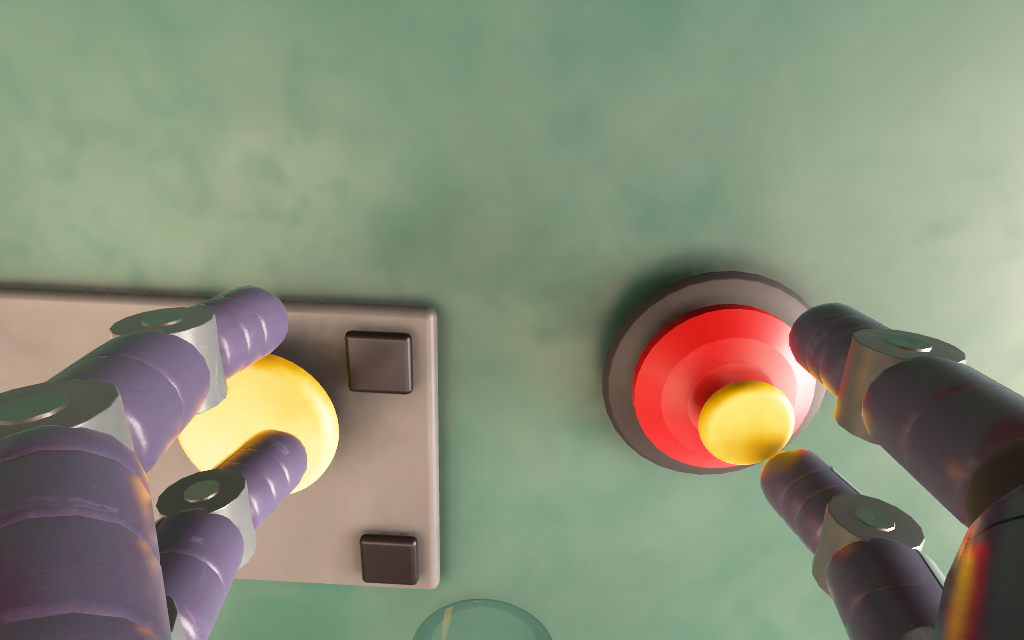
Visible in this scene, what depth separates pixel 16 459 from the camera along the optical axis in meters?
0.065

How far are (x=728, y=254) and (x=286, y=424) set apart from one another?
0.533 feet

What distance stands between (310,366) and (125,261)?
7.7cm

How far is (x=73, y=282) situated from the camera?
200 mm

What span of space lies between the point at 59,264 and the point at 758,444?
24.9 centimetres

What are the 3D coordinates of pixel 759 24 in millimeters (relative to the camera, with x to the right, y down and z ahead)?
(75, -90, 164)

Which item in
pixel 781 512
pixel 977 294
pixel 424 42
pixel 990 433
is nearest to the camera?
pixel 990 433

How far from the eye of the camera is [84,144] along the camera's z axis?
0.183 meters

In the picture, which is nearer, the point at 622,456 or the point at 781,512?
the point at 781,512

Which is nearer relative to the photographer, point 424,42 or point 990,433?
point 990,433

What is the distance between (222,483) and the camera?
0.134 meters

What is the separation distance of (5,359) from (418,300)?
0.157 metres

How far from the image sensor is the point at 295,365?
0.599 ft

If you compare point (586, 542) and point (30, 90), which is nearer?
point (30, 90)

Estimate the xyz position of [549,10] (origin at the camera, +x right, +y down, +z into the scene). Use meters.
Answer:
(0.011, -0.094, 0.165)

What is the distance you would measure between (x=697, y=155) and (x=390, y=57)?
104mm

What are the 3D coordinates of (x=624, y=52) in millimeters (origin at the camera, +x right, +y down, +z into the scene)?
(35, -83, 168)

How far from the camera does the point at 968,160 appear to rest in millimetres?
175

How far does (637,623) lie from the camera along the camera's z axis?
24.7 centimetres

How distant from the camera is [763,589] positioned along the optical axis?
0.780 ft

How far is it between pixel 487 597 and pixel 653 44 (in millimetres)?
231

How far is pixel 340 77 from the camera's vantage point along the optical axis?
0.173 metres

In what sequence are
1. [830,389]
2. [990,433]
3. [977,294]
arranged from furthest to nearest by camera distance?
[977,294] → [830,389] → [990,433]
